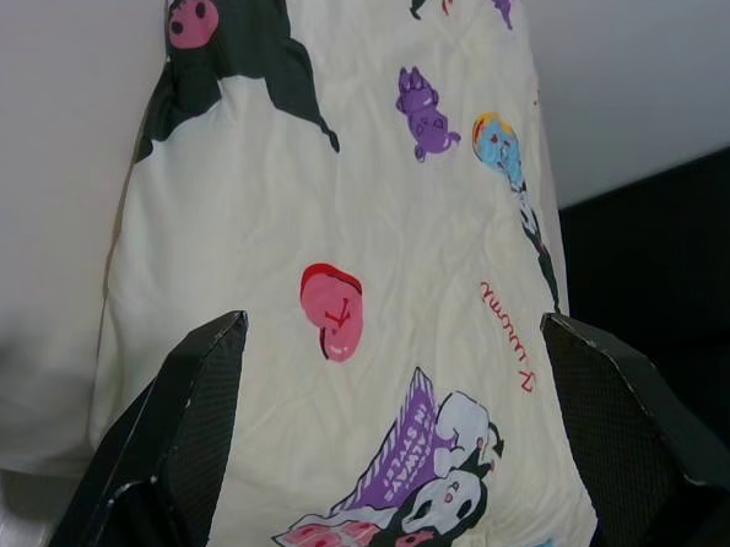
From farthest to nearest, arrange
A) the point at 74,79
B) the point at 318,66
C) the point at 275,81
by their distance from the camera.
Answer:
the point at 318,66 > the point at 275,81 > the point at 74,79

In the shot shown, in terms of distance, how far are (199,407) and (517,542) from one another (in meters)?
0.624

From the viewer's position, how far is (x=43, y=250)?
25.4 centimetres

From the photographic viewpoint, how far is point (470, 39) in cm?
69.7

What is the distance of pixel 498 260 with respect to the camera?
607 millimetres

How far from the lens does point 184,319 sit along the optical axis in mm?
284

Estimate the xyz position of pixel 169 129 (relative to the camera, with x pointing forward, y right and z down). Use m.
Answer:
(0.302, -0.125, -0.093)

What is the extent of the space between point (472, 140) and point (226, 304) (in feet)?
1.487

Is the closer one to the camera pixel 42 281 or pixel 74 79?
pixel 42 281

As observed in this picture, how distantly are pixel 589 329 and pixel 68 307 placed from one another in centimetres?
26.0

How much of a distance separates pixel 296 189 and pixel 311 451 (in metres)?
0.190

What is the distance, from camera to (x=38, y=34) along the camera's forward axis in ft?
0.913

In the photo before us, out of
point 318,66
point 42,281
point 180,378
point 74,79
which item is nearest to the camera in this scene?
point 180,378

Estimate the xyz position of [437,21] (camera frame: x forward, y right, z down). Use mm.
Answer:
(634, 97, -338)

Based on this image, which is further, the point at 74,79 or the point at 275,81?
the point at 275,81

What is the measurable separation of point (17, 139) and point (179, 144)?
8.6 cm

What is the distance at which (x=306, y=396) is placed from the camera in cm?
33.7

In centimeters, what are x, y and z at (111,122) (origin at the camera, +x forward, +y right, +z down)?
(29.3, -15.9, -9.5)

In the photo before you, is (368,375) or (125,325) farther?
(368,375)

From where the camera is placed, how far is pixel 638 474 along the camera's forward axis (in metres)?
0.075

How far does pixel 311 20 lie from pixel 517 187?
416mm

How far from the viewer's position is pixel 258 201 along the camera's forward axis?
33.0 centimetres

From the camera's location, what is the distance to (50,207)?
0.857ft
